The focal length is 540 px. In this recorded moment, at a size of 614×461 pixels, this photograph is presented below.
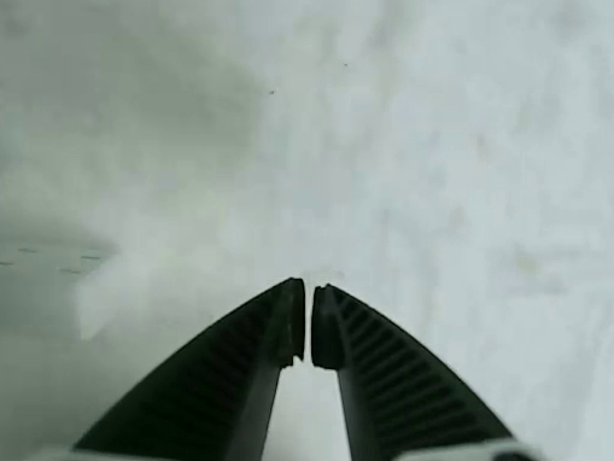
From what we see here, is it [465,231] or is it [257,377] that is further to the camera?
[465,231]

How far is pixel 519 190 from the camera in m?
0.175

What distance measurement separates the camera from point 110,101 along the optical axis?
17.8 centimetres

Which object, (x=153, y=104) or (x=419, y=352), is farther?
(x=153, y=104)

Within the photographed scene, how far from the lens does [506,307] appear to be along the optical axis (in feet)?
0.617

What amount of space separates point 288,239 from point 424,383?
0.316 feet

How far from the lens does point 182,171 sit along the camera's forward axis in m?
0.183

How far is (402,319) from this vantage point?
19.2 cm

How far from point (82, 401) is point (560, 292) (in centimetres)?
18.0

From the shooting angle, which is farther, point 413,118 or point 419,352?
point 413,118

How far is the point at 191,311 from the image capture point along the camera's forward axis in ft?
0.649

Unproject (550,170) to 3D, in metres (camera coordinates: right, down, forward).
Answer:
(0.079, -0.019, 0.172)

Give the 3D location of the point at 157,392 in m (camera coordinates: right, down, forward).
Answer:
(-0.026, 0.028, 0.096)

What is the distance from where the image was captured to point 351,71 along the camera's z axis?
0.553 ft

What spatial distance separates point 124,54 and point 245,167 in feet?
0.163

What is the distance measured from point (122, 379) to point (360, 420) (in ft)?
0.460

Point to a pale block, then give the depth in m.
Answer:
(30, 289), 0.168 m

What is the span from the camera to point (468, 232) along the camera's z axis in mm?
181
